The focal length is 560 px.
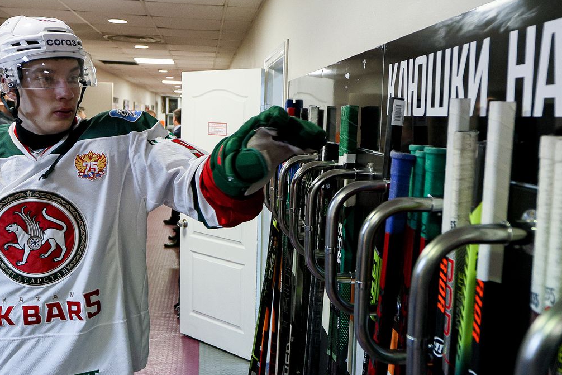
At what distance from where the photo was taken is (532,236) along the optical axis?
1.91 ft

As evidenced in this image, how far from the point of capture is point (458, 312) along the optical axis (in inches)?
25.9

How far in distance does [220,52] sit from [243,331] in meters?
6.90

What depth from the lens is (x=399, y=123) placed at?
40.0 inches

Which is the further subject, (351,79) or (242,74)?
(242,74)

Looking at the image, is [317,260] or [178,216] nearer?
[317,260]

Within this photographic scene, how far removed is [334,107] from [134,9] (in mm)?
5034

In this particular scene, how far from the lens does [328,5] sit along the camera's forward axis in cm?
237

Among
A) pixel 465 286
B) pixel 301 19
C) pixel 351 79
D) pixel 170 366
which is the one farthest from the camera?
pixel 170 366

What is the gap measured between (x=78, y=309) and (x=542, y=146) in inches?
61.7

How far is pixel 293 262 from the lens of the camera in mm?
1890

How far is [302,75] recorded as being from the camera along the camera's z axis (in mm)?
2896

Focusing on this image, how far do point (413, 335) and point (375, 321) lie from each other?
0.45m

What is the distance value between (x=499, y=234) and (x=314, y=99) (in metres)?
1.63

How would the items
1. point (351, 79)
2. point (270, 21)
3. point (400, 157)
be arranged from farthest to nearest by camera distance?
point (270, 21)
point (351, 79)
point (400, 157)

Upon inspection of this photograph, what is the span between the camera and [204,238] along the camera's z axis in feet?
14.7

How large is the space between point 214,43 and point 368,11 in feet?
24.7

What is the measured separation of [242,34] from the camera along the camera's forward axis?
7784 millimetres

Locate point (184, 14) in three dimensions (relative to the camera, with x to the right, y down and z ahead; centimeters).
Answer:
(-101, -187, 645)

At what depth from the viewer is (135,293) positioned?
1.88m

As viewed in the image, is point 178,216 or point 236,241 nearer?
point 236,241

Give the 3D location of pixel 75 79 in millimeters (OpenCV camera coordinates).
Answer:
(-600, -320, 1824)

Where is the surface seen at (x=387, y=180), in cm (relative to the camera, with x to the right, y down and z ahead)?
(19, -1, 96)
